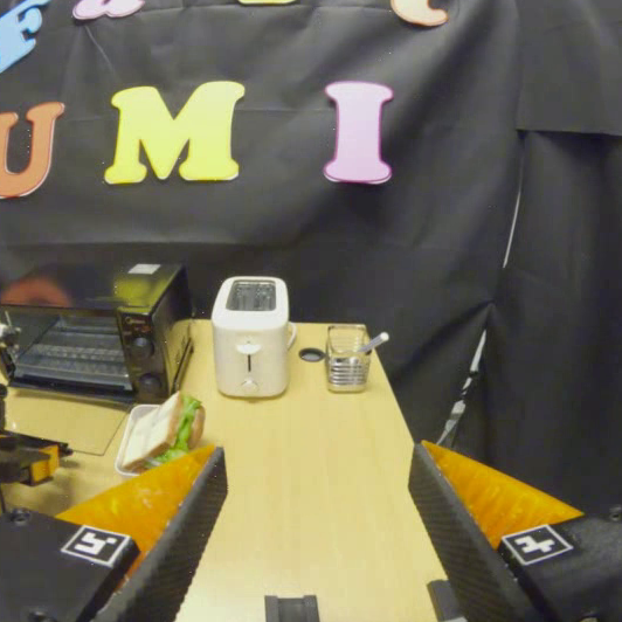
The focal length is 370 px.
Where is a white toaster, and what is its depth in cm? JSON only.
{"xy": [250, 311], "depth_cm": 62.0}
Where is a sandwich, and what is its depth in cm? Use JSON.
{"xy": [178, 428], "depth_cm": 42.9}
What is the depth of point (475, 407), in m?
1.13
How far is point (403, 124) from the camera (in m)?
0.83
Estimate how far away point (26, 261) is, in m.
0.90
